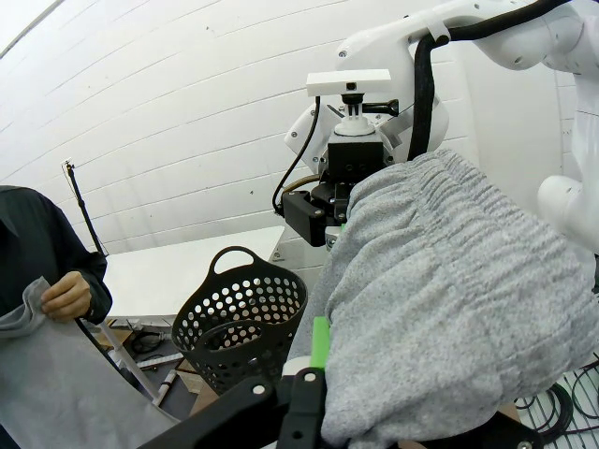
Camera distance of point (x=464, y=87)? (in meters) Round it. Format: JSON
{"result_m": 1.40}
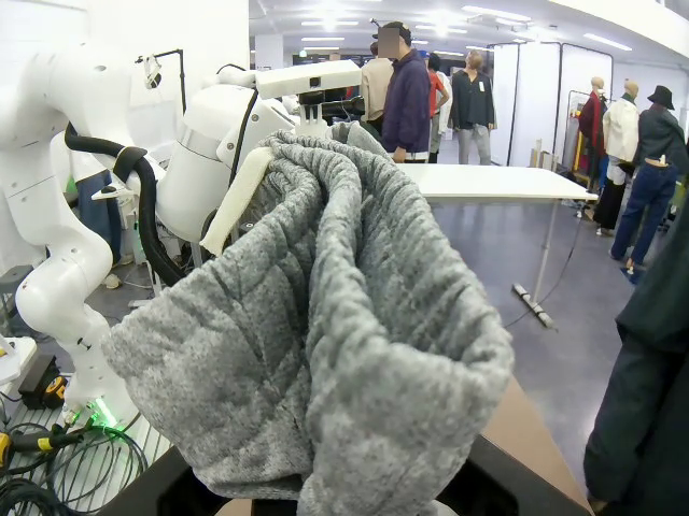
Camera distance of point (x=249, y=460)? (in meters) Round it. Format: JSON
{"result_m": 0.08}
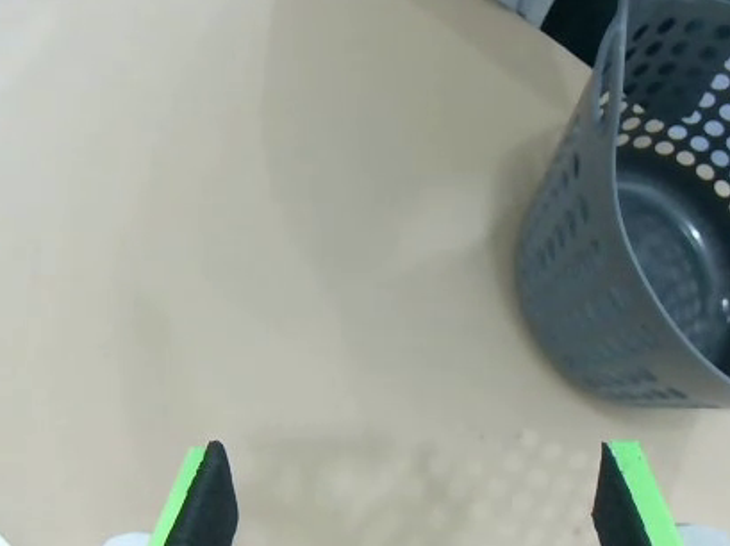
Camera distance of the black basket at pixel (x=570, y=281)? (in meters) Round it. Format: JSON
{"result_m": 0.36}
